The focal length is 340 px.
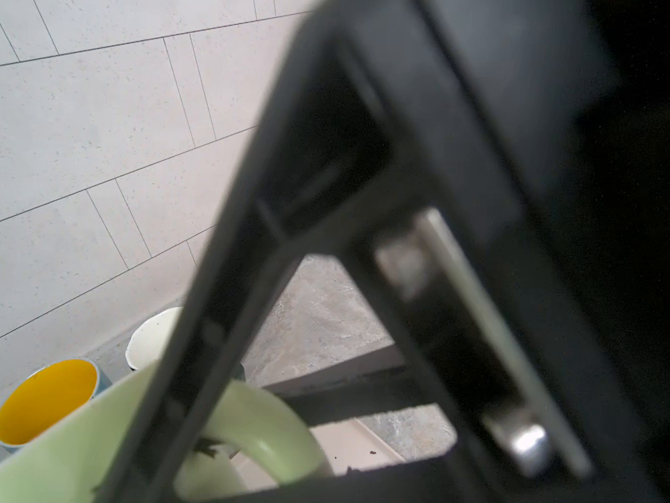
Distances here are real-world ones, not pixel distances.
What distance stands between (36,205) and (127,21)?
235 mm

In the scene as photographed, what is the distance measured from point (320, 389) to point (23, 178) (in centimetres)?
48.7

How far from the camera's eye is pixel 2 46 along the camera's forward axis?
0.35 m

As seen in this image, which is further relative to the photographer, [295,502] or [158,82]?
[158,82]

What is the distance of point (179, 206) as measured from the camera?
54.1 centimetres

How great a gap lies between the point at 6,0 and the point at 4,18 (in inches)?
0.62

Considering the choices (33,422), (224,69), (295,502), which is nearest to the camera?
(295,502)

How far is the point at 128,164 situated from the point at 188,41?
0.18 m

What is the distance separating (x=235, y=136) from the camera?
580 millimetres

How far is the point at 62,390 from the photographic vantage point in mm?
318

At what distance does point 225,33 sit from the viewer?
0.52 metres

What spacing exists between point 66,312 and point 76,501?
52.3 cm

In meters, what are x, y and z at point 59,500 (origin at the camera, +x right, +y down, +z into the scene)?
(-0.050, 0.042, 0.056)

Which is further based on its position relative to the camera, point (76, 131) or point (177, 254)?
point (177, 254)

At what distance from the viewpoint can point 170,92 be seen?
0.48 metres

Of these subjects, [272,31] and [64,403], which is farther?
[272,31]

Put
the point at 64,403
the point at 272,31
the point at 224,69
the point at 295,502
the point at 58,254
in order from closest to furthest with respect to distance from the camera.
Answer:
the point at 295,502 → the point at 64,403 → the point at 58,254 → the point at 224,69 → the point at 272,31

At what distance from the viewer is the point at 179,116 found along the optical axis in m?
0.50

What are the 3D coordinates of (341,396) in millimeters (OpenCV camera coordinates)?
(1, 35, 83)

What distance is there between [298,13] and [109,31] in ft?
0.98

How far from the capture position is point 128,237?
49.6 cm

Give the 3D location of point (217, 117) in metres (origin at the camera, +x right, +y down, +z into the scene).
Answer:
(-0.185, -0.193, 0.545)

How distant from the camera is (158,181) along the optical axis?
1.664 ft
